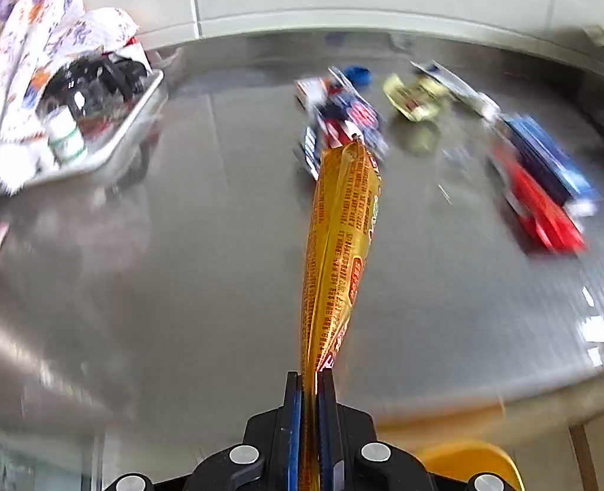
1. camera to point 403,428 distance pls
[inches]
I'd say 6.8 inches.
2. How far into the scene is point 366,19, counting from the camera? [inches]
It's roughly 18.9 inches from the lens.
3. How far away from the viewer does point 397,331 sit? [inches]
The camera is 7.9 inches from point 397,331.
